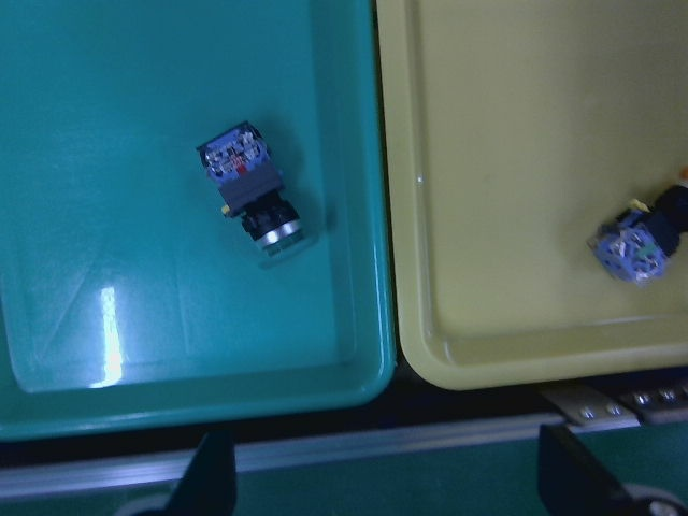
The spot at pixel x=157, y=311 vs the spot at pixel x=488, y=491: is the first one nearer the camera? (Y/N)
N
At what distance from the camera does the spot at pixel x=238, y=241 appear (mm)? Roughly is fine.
about 302 mm
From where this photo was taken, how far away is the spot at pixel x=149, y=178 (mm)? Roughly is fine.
about 294 mm
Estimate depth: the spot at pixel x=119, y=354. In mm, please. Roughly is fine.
about 305 mm
